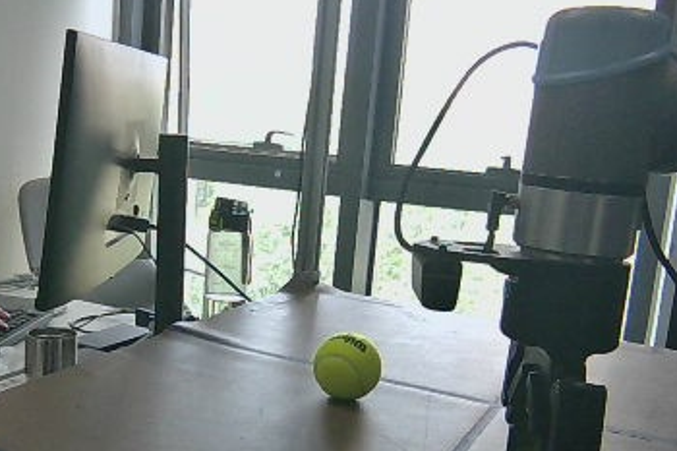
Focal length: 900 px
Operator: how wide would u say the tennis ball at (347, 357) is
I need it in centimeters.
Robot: ~6.3 centimetres.
